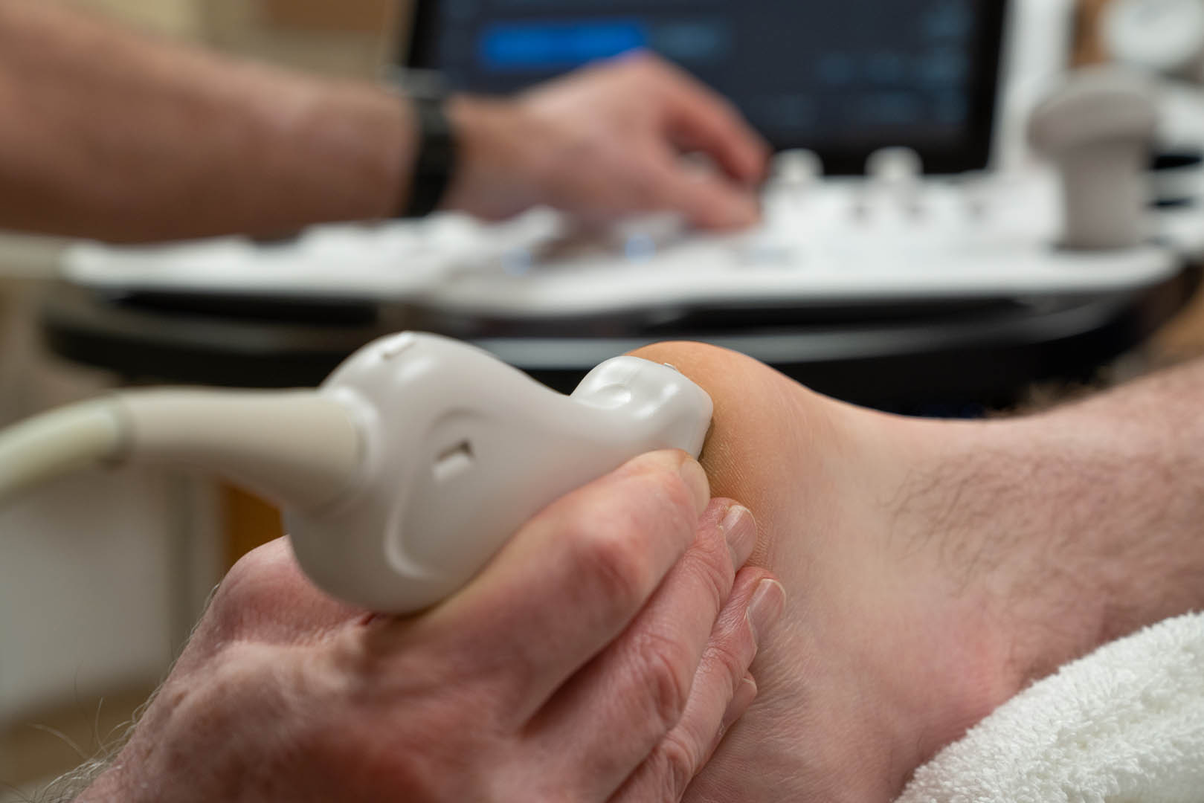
- Depth of the black wristwatch at x=431, y=157 from the viewer? Give it in millimeters. Leave out the unit.
= 806
